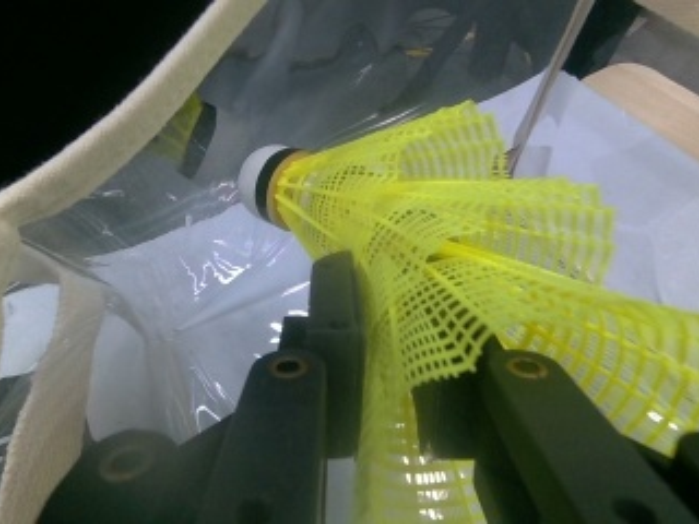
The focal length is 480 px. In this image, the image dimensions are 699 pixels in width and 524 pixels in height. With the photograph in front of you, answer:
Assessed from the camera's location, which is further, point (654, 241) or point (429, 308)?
point (654, 241)

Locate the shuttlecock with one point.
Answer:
[483,271]

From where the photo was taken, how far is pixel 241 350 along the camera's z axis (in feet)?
0.88

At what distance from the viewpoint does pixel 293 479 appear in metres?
0.05

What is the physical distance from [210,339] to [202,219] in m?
0.10

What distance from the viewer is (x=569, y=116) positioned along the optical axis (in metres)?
0.38

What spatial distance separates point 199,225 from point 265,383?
0.28 metres

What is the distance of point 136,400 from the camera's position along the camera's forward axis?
254 millimetres

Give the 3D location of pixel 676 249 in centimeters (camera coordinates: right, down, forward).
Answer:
(20.5, -0.8, 30.3)

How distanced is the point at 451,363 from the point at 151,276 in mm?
264

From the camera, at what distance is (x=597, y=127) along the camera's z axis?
0.37 metres

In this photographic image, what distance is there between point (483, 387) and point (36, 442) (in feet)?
0.34

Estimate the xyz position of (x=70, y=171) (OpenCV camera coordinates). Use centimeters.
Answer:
(-4.8, -1.6, 8.0)

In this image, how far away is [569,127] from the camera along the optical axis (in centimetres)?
37.0

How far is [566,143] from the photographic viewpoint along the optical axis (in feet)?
1.18

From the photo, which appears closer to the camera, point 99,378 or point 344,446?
point 344,446

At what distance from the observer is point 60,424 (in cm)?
10.8
